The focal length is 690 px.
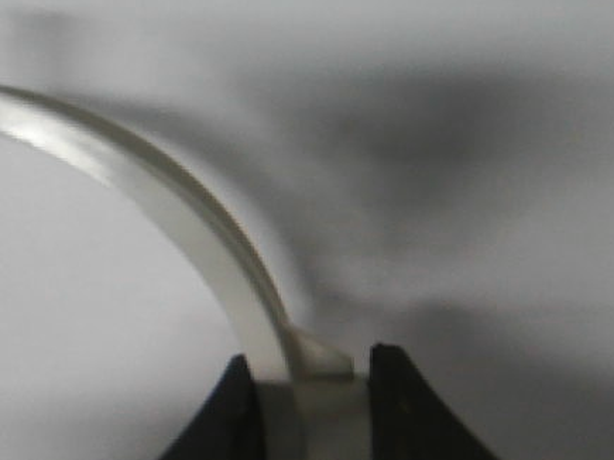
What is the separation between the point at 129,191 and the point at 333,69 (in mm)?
59

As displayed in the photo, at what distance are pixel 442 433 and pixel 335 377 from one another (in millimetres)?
23

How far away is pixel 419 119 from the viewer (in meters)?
0.143

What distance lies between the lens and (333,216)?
0.145 metres

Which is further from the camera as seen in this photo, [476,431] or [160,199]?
[476,431]

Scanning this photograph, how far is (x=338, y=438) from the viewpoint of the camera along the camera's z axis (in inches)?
4.06

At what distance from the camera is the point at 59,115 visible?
99mm

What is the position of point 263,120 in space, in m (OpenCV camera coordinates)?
(-0.009, -0.022, 0.142)

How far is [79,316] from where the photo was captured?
5.74 inches

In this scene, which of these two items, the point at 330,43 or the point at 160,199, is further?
the point at 330,43

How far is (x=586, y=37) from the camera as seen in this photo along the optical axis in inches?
5.60

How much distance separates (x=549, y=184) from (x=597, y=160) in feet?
0.036

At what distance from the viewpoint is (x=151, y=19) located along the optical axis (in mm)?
139

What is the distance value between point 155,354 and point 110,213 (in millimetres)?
31

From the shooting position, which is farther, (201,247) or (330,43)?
(330,43)

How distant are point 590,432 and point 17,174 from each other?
133 mm

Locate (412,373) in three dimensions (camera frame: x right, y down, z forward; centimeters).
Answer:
(1.5, 2.1, 10.1)

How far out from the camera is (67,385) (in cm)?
14.8

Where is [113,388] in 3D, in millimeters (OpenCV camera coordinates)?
(-41, 33, 148)

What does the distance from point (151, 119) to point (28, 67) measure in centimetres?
2.6

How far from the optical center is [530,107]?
144 mm
